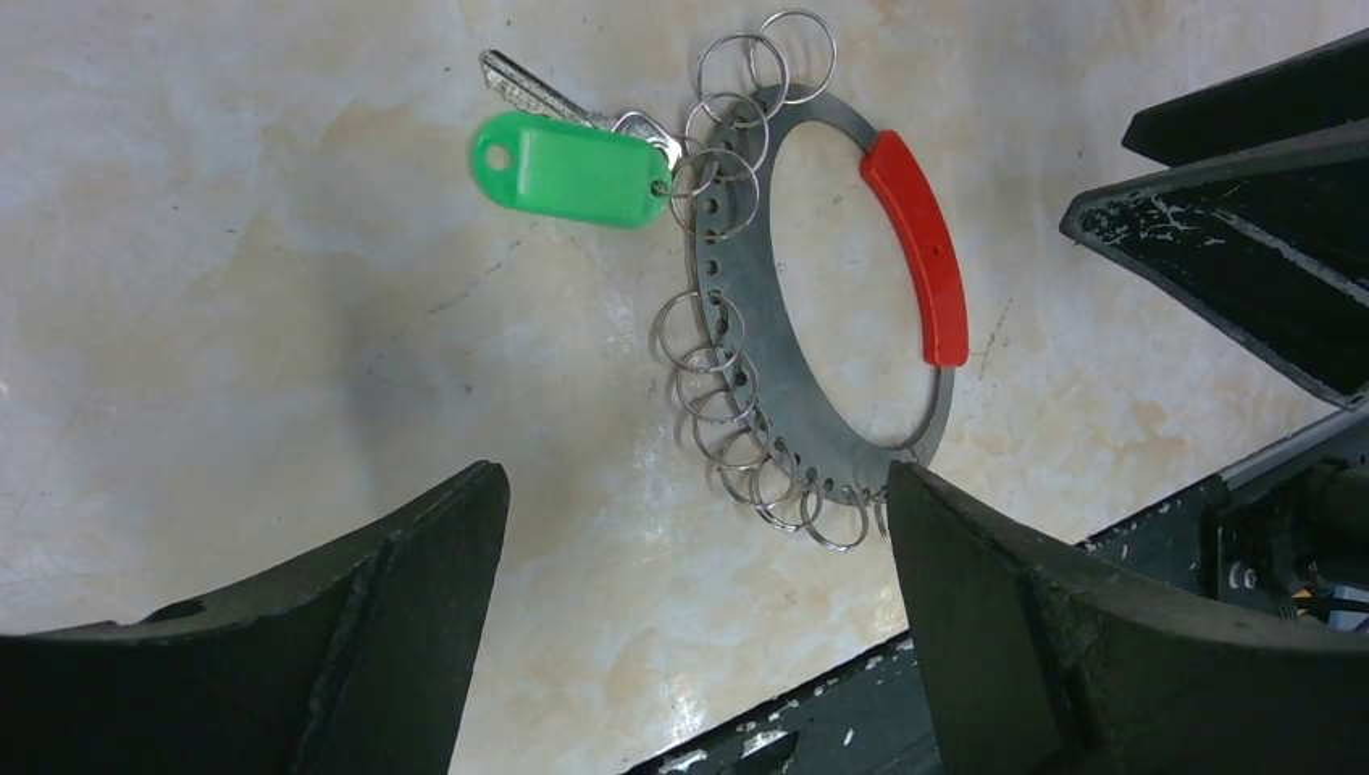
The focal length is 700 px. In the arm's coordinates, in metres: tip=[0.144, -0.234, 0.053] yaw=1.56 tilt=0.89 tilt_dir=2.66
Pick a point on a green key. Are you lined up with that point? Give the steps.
Green key: pixel (567, 170)
Spot straight below the gripper: (618, 446)
Gap right in the picture ≈ -0.015 m
Gap up in the picture ≈ 0.069 m
Picture right, in the arm's axes = (cos(yaw), sin(yaw)) = (cos(1.56), sin(1.56)) = (0.011, 1.000)
Picture up, in the arm's axes = (-sin(yaw), cos(yaw)) = (-1.000, 0.011)
Move = gap right × picture right + gap up × picture up = -0.015 × (0.011, 1.000) + 0.069 × (-1.000, 0.011) = (-0.069, -0.014) m
Target = tip + move = (0.144, -0.234) + (-0.069, -0.014) = (0.075, -0.248) m
Distance to move = √((-0.069)² + (-0.014)²) = 0.070 m
Lined up (within 0.02 m)? 0.070 ≥ 0.02, so no
